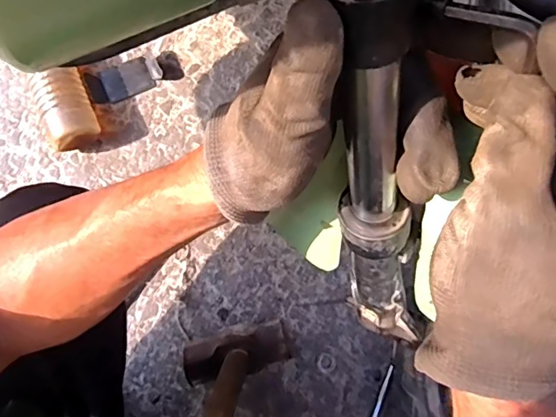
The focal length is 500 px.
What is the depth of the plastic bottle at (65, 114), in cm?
77.0
